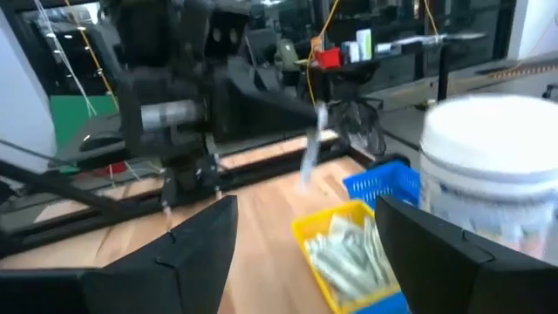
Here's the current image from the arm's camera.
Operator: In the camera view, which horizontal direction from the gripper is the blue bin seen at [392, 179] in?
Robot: Right.
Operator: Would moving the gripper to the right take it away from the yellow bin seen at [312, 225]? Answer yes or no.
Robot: No.
